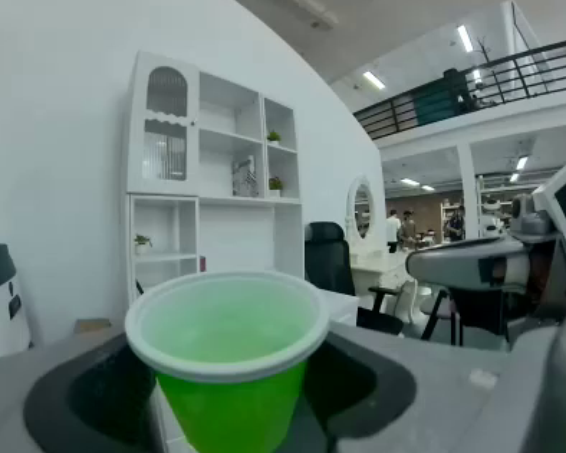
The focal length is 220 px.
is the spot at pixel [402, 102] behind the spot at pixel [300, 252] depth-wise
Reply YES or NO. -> YES.
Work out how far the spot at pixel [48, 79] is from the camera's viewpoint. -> Roughly 1.7 ft from the viewpoint.
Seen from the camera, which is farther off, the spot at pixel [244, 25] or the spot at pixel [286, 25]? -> The spot at pixel [286, 25].
